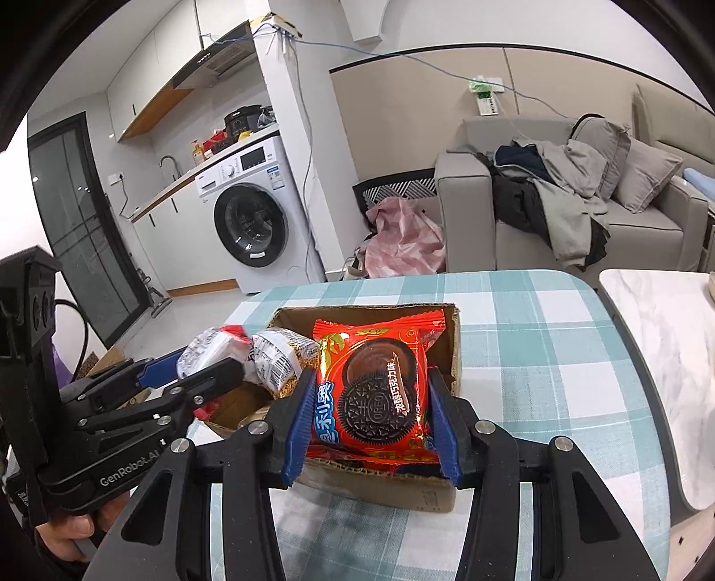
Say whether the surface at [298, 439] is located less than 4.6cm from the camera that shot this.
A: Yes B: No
B: No
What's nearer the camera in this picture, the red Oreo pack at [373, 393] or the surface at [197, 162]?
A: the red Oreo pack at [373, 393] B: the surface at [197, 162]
A: the red Oreo pack at [373, 393]
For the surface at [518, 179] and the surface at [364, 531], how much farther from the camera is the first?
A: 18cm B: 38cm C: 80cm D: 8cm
C: 80cm
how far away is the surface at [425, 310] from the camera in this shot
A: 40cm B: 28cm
B: 28cm
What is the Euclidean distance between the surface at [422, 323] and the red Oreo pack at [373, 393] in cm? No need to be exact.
4cm.
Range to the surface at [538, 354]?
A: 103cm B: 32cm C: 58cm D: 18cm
B: 32cm
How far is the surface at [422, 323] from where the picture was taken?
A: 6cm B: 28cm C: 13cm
C: 13cm
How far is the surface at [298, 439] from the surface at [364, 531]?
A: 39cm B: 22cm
B: 22cm
